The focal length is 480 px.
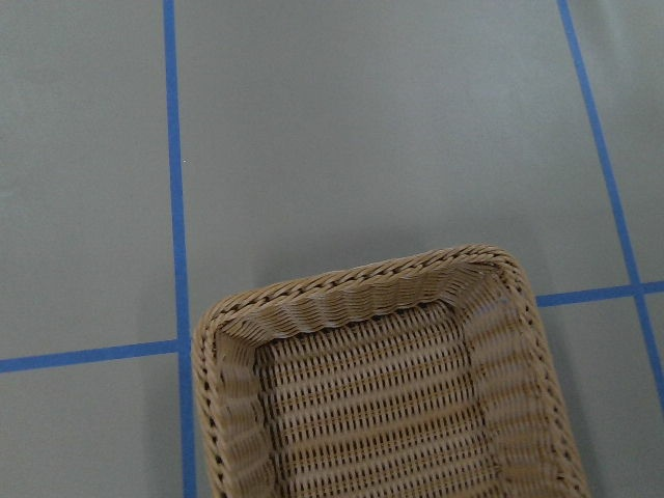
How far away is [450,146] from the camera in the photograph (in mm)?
451

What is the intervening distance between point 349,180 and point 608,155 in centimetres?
25.4

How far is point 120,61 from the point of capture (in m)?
0.442

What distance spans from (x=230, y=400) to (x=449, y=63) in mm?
369

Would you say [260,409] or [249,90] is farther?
[249,90]

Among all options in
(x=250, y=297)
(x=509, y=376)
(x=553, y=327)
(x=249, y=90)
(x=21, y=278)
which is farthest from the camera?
(x=249, y=90)

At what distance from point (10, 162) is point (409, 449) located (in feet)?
1.335

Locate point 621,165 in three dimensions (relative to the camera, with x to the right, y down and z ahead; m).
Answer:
(0.279, -0.082, 0.462)

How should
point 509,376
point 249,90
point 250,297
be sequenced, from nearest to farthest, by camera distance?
point 250,297
point 509,376
point 249,90

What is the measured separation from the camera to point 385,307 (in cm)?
38.4

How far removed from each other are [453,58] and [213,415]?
390 millimetres

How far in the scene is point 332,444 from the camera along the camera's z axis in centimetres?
36.7

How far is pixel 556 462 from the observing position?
331 mm

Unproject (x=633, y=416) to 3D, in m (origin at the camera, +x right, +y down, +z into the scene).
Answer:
(0.256, 0.141, 0.407)

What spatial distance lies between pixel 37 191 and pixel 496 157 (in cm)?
40.8

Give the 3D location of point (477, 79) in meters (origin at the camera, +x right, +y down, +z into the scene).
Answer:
(0.142, -0.168, 0.470)

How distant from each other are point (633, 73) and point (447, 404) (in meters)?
0.386

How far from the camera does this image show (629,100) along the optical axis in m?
0.480

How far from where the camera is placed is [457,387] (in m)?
0.383

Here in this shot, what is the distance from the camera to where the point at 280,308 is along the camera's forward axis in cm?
35.1

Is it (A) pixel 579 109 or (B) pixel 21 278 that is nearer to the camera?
(B) pixel 21 278

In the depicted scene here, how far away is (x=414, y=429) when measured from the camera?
37.3 cm

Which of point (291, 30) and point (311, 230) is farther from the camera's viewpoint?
point (291, 30)
